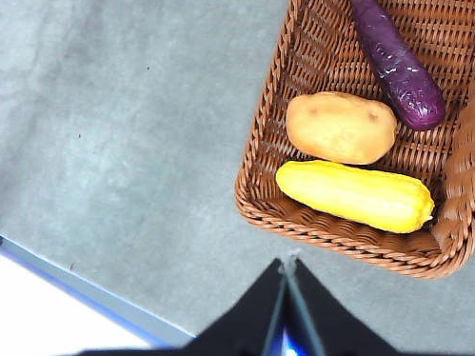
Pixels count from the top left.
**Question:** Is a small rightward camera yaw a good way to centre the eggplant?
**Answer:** Yes.

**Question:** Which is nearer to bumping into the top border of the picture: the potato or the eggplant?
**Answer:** The eggplant.

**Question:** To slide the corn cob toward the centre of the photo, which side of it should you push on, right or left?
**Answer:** Right.

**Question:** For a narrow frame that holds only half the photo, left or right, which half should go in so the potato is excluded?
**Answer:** Left.

